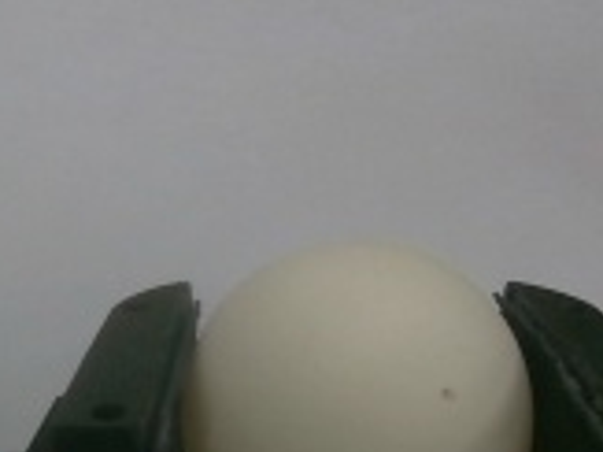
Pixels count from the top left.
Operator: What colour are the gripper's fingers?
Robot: Dark grey, almost black
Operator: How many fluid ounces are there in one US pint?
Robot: There are 16 US fluid ounces in one US pint.
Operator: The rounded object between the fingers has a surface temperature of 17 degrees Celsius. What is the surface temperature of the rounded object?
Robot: Its surface temperature is 17 degrees Celsius.
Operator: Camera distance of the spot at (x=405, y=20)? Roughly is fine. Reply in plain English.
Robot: The spot at (x=405, y=20) appears at a camera distance of 43 cm.
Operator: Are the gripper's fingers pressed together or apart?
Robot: The fingers are apart, with a rounded object between them.
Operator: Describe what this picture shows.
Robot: A smooth, rounded, pale object with a small dark speck sits between two dark gripper fingers against a plain grey background.
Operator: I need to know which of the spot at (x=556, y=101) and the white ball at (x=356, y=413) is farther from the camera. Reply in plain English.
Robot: Between the spot at (x=556, y=101) and the white ball at (x=356, y=413), the more distant from the lens is the spot at (x=556, y=101).
